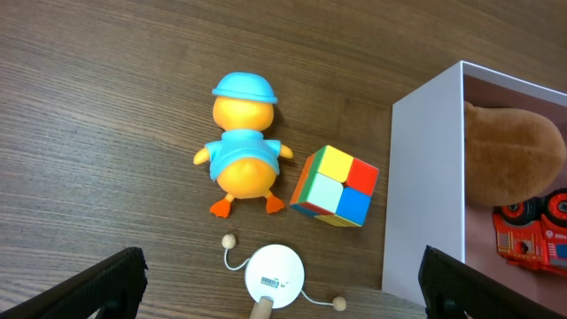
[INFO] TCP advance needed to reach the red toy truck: 15.3 centimetres
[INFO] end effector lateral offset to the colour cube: 3.9 centimetres right
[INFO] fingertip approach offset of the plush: 16.2 centimetres
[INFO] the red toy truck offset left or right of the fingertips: 24.1 centimetres right
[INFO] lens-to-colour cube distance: 22.1 centimetres
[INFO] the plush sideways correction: 20.5 centimetres right
